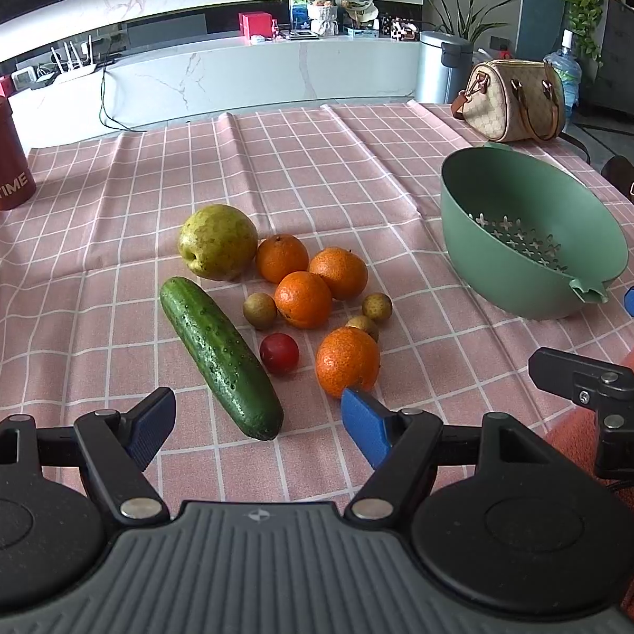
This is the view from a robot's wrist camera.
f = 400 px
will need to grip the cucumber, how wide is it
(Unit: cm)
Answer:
Probably around 3.6cm.
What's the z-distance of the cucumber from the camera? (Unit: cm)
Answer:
Estimated at 24.9cm.
